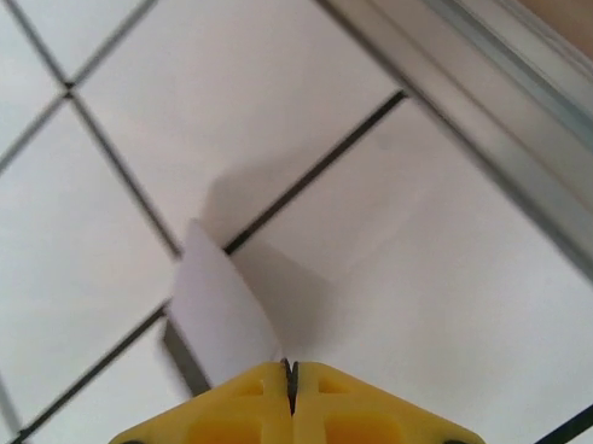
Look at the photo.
The distance between the lens and the spot at pixel <498, 231> is 13.5cm.
From the camera's viewpoint, the farther of the spot at pixel <366, 296> and the spot at pixel <35, 313> is the spot at pixel <35, 313>.
The spot at pixel <92, 64> appears at a camera distance of 19.0cm.
The spot at pixel <25, 246> sits 19.2cm from the camera.
